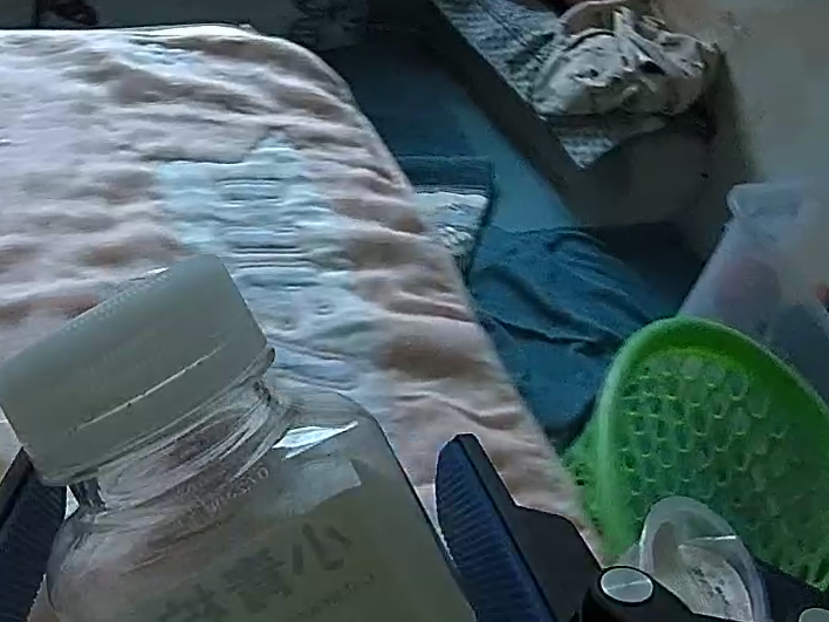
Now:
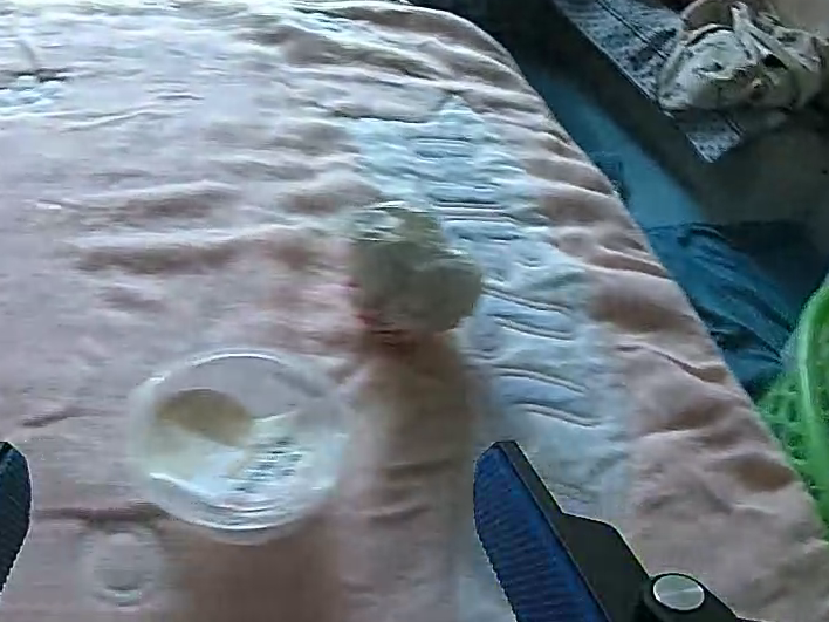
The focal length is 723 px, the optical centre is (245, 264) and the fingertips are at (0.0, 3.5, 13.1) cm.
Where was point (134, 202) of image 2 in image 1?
out of view
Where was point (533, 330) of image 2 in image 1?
[313, 381]
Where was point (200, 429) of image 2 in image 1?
out of view
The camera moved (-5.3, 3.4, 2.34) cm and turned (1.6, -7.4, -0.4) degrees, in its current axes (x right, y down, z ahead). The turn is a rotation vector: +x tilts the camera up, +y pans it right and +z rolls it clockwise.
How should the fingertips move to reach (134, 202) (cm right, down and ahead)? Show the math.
Match in image 1: out of view, so can't triangulate
Depth by eye ≈ 32.9 cm
Right of the camera = (x − centre x) × depth ÷ focal length = (134 − 245) × 32.9 ÷ 723 = -5.1 cm
Down from the camera = (y − centre y) × depth ÷ focal length = (202 − 264) × 32.9 ÷ 723 = -2.8 cm
Offset = (right, down, depth) − fingertips = (-5.1, -2.8, 32.9) − (0.0, 3.5, 13.1) = (-5.1, -6.3, 19.8) cm
Between the fingers? no
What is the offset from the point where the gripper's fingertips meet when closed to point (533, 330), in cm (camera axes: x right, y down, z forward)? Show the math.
Match in image 1: (313, 381)
Lens distortion: too large to triangulate
Depth by eye ≈ 29.7 cm
Right of the camera ≈ 12.6 cm
Down from the camera ≈ 2.9 cm
Offset = (right, down, depth) − fingertips = (12.6, 2.9, 29.7) − (0.0, 3.5, 13.1) = (12.6, -0.6, 16.6) cm
Between the fingers? no
